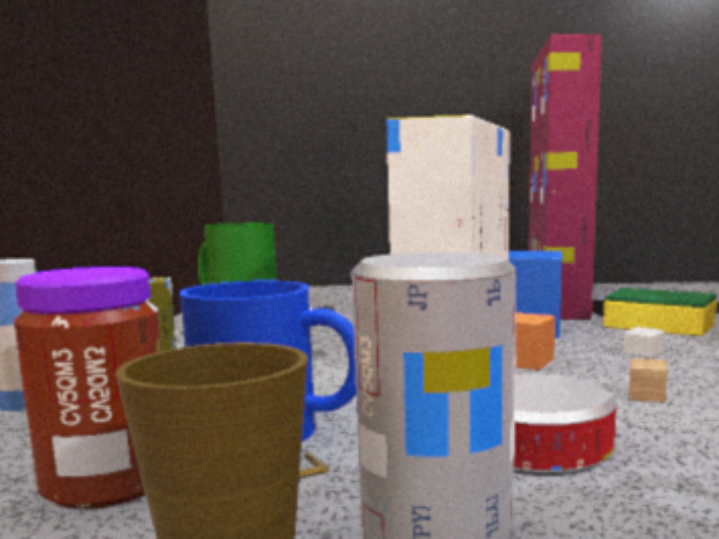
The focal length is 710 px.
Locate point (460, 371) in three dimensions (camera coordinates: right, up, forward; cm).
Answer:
(3.8, -3.8, 25.8)

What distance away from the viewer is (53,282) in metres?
0.334

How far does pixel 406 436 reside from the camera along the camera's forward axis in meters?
0.263

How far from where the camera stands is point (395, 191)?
1.775 ft

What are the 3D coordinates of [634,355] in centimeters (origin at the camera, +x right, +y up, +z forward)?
(24.4, -7.6, 60.2)

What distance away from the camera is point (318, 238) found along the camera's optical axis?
3.595ft

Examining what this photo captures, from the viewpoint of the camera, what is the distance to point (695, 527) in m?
0.292

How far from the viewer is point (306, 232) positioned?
3.599ft

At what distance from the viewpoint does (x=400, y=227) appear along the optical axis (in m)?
0.543

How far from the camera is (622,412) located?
452mm

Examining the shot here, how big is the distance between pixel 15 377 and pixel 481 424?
1.243 feet

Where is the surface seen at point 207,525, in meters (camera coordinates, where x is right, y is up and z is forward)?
(-0.053, -0.090, 0.249)

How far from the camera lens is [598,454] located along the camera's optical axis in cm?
35.8
